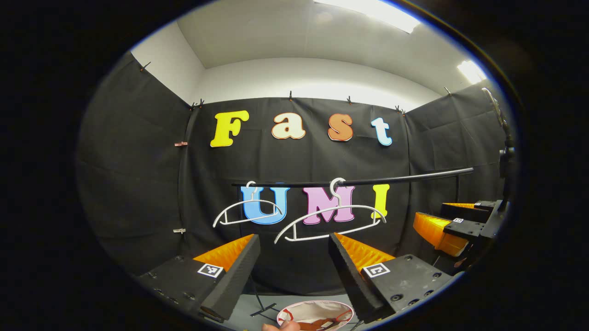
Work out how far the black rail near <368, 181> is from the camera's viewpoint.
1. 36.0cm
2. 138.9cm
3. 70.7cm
1
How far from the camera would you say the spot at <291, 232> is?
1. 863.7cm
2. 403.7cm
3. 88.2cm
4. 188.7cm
3
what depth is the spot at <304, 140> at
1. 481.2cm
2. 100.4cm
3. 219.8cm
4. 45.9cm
2
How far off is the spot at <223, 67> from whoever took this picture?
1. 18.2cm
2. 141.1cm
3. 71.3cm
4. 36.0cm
2
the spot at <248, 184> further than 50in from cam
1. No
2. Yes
1
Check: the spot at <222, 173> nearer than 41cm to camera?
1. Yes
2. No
2
